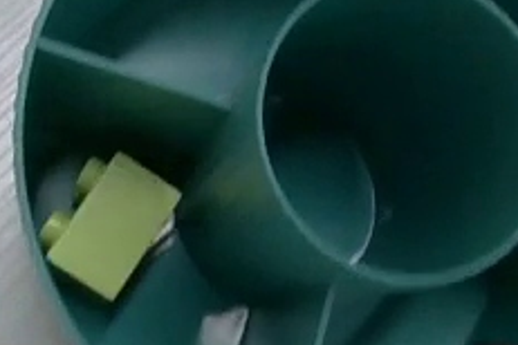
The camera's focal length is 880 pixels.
nearer of the teal bowl and the light green lego located at (97, 245) = light green lego
the light green lego located at (97, 245) physical width (centimeters) = 2.0
the light green lego located at (97, 245) major axis length (centimeters) = 3.2
